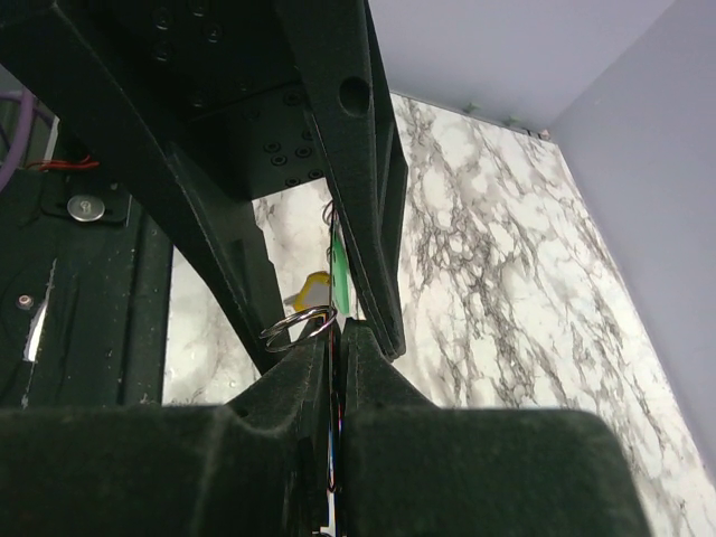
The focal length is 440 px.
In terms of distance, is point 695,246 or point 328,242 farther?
point 695,246

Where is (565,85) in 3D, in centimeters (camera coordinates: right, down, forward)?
(39.6, -36.1, 84.3)

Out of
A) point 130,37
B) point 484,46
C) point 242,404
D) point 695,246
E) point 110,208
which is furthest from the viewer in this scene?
point 484,46

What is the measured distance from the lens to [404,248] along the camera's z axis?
0.563 meters

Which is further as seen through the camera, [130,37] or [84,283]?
[84,283]

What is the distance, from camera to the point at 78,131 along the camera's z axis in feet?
0.360

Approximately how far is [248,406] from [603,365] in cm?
66.3

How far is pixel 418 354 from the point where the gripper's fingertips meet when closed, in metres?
0.359

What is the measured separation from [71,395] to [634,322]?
2.506ft

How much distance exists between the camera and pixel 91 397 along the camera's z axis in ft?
1.121

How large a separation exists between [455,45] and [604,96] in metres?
0.316

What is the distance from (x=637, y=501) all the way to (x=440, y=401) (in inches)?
18.42

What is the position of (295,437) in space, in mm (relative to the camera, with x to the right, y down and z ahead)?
(-10, 26, 68)

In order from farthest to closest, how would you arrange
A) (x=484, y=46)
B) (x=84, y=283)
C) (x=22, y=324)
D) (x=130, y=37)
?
(x=484, y=46) → (x=84, y=283) → (x=22, y=324) → (x=130, y=37)

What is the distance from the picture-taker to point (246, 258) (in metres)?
0.149

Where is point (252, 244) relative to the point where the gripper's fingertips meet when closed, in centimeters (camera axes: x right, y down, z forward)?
(-3.4, -2.9, 1.1)

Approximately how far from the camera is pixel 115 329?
1.228 ft

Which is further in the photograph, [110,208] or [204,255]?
[110,208]

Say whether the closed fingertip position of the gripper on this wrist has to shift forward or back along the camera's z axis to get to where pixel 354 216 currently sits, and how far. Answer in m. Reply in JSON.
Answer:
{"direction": "back", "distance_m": 0.027}

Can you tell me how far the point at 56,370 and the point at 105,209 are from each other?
0.157 meters

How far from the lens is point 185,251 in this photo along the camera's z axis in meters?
0.128

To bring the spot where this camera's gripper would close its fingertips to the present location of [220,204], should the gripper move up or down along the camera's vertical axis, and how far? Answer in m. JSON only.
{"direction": "up", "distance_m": 0.041}

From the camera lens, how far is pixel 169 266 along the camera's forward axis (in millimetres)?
423

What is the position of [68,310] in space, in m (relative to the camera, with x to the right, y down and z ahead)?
(-0.245, 0.032, 0.364)

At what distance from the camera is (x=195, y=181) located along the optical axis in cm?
12.6

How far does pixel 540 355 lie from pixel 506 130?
1.506 ft

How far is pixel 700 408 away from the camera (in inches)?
25.04
